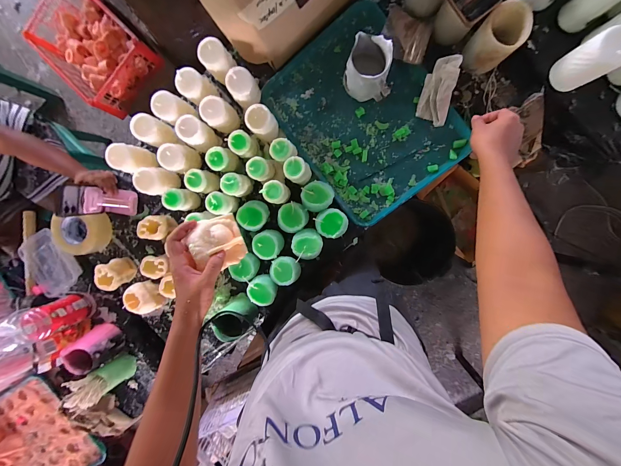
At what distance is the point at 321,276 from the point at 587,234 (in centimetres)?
136.3

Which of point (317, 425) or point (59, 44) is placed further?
point (59, 44)

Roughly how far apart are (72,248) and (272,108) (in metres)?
0.646

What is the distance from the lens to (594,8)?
0.494 meters

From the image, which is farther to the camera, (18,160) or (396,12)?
(18,160)

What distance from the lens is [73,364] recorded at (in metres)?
0.661

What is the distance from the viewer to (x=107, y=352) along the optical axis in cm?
69.9

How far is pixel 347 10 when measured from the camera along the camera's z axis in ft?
2.049

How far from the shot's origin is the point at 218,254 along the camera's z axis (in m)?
0.419

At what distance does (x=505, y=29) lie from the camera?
526 mm

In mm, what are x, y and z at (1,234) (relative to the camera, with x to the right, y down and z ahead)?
(-1050, 4, 903)

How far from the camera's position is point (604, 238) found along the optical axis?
48.05 inches

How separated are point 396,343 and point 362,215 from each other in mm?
319

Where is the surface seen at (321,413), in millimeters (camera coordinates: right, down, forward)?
(12, 202, 297)

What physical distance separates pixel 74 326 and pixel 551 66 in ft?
4.313

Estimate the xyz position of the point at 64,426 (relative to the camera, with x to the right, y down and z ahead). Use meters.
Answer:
(-0.734, 0.579, 0.793)

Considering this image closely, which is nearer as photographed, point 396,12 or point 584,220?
point 396,12

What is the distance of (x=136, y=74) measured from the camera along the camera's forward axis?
1026mm

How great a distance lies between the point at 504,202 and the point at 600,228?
1.278 metres

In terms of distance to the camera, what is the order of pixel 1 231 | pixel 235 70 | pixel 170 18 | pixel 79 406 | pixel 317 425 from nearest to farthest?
pixel 317 425
pixel 235 70
pixel 79 406
pixel 1 231
pixel 170 18

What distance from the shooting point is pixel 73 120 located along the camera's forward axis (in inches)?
55.34

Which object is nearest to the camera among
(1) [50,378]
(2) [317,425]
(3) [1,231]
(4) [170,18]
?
(2) [317,425]

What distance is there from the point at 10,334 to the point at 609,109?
55.16 inches
